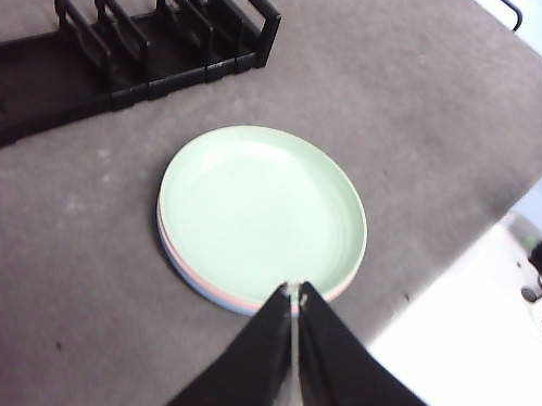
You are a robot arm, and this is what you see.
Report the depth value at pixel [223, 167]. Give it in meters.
Close to 0.518m.
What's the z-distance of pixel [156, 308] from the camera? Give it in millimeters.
426mm or so.
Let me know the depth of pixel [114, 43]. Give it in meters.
Looks like 0.570m.
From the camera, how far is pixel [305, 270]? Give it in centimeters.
Its depth is about 47.7cm.
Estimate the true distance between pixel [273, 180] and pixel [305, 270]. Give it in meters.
Around 0.108m.
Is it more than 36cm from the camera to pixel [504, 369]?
Yes
